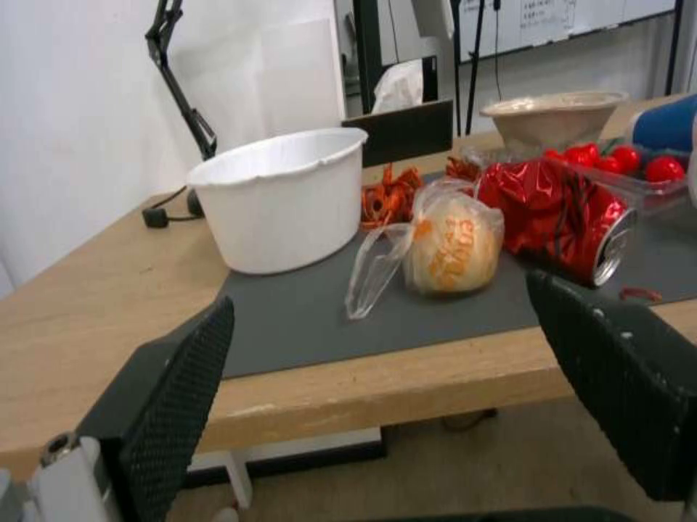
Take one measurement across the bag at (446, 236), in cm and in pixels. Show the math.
Real size ≈ 12.6 cm
Edge pixels: (355, 260), (503, 222)
Size in pixels = sqrt((503 - 355)^2 + (260 - 222)^2) = 153 px
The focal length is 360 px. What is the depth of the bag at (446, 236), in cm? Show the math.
Distance from the camera = focal length * real size / size in pixels = 360 * 12.6 / 153 = 29.6 cm
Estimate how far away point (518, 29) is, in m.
2.365
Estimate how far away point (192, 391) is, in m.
0.088
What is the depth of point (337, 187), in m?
0.382
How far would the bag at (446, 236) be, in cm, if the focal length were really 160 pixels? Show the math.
Distance from the camera = focal length * real size / size in pixels = 160 * 12.6 / 153 = 13.2 cm
